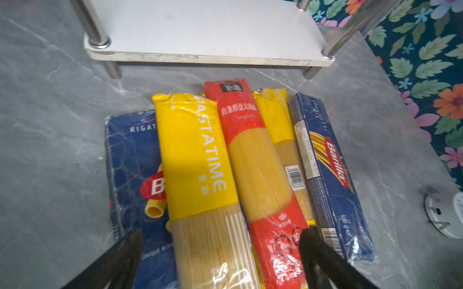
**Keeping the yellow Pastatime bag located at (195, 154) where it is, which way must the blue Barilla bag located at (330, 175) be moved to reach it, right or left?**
left

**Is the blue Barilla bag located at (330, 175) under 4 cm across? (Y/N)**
N

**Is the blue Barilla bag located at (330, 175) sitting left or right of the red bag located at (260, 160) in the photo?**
right

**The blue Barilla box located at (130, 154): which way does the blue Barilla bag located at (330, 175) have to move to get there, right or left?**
left

